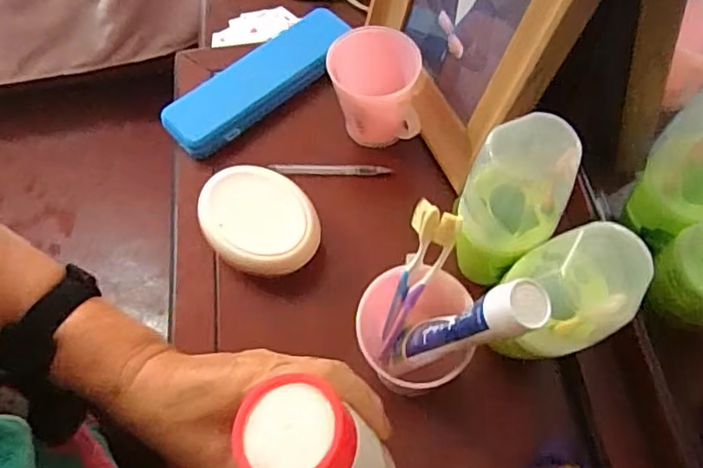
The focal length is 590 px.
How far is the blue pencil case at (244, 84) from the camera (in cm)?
68.2
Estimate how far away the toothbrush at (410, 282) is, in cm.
47.1
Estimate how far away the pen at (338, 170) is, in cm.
64.9
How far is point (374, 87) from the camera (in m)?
0.592
